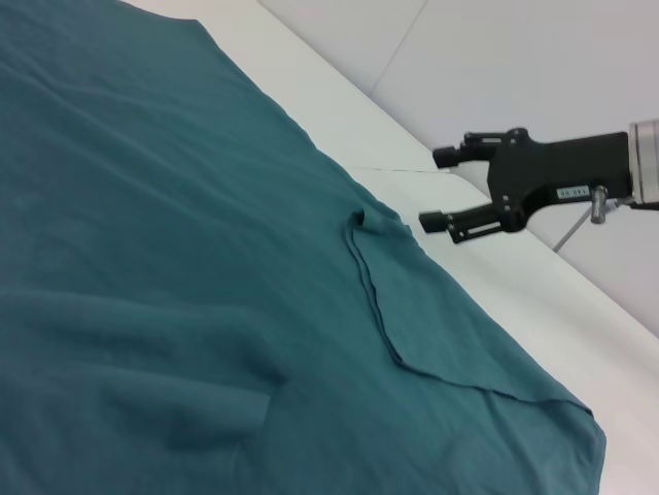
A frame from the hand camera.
Query: How far back from the lens is the point at (628, 231)? Round it.
Result: ~79 cm
Query: I want the one farther from the camera, the point at (559, 126) or the point at (80, 37).
Result: the point at (559, 126)
Query: what depth is the point at (241, 215) at
Round it.
Result: ~48 cm
Query: How distant is the point at (241, 215) from the point at (559, 126)? Round it.
Result: ~53 cm
Query: Depth estimate for the point at (167, 446), please. Round it.
Result: ~27 cm
